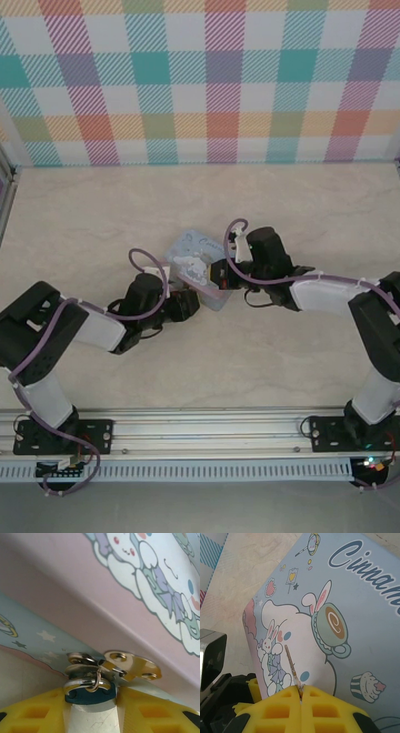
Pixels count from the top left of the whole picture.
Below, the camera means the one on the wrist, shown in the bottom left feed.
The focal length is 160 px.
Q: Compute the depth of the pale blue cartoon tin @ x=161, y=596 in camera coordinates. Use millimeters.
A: Roughly 55 mm
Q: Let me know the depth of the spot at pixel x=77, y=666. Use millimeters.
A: Roughly 73 mm
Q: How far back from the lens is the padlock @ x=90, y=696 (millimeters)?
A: Roughly 79 mm
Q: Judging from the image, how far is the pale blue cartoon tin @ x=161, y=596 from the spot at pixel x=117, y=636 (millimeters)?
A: Roughly 24 mm
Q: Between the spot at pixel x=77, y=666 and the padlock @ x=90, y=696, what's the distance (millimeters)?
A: Roughly 18 mm
